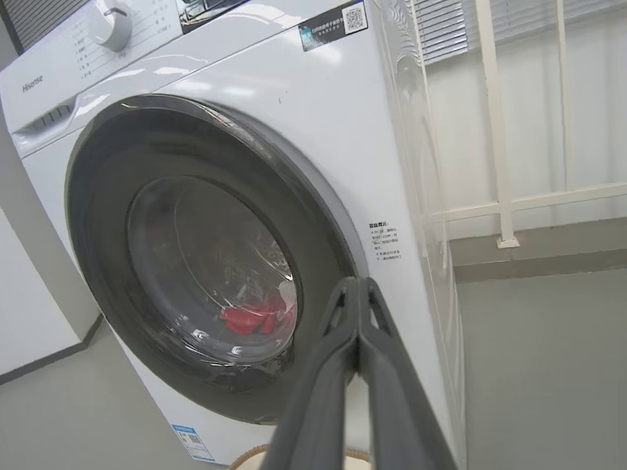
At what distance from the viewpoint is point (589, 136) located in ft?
3.377

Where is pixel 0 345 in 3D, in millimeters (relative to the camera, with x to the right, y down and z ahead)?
(-1535, 543, 1616)

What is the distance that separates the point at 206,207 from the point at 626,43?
1.342 m

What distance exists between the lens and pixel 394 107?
0.321 m

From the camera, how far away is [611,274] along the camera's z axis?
914 mm

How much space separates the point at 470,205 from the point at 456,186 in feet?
0.318

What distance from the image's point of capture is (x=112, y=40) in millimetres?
396

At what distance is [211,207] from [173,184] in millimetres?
61

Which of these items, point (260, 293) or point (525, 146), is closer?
point (260, 293)

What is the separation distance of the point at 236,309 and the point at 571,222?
1323mm

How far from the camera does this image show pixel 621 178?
1.017 metres

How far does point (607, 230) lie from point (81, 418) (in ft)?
6.423

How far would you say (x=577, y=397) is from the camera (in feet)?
1.882

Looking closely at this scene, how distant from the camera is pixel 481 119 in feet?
3.810

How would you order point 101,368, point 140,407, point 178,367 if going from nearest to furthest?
point 178,367
point 140,407
point 101,368

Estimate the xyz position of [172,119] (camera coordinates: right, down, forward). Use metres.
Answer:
(-0.148, -0.121, 0.364)

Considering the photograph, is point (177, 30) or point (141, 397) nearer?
point (177, 30)

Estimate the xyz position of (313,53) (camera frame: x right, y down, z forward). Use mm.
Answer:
(1, -176, 325)

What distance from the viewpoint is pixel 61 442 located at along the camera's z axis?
99.1 cm

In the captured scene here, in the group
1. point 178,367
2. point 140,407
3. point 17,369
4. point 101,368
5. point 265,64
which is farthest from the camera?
point 17,369

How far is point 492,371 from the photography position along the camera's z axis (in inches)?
28.10

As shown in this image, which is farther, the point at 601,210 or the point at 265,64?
the point at 601,210

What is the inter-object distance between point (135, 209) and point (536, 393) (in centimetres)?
84.5
